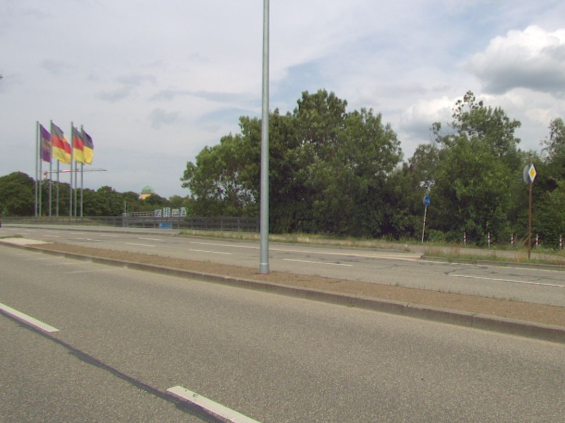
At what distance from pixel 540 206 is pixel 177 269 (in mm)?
25087

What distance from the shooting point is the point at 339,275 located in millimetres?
11709

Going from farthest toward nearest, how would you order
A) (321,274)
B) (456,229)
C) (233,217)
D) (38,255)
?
(233,217)
(456,229)
(38,255)
(321,274)

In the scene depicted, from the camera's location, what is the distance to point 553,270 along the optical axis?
43.9ft

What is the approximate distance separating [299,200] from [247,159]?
6246mm

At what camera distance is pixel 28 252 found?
1968cm

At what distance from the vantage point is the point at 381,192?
107 ft

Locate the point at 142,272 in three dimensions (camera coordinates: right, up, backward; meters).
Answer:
(-3.20, -1.38, -12.65)

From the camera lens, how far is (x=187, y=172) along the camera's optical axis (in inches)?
1668

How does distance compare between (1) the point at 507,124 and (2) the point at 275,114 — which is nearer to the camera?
(2) the point at 275,114

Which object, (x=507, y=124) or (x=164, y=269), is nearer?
(x=164, y=269)

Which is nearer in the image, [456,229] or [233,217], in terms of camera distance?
[456,229]

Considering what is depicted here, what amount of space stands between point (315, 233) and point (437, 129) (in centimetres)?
1599

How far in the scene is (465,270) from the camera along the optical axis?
13.4 metres

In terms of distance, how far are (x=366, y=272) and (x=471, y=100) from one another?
39.3 metres

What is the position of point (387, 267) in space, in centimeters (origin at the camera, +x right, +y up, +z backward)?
(291, -149, -1410)

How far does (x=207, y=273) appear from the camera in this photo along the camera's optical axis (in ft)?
35.1

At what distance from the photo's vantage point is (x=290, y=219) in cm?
3568

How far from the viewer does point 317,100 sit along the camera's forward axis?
115 ft

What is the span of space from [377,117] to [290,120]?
7.21 meters

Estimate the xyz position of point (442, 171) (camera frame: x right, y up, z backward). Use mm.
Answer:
(11469, 2795, -36139)

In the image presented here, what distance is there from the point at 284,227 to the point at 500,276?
25.3m

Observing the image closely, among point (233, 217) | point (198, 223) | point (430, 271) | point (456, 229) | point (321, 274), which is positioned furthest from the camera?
point (198, 223)
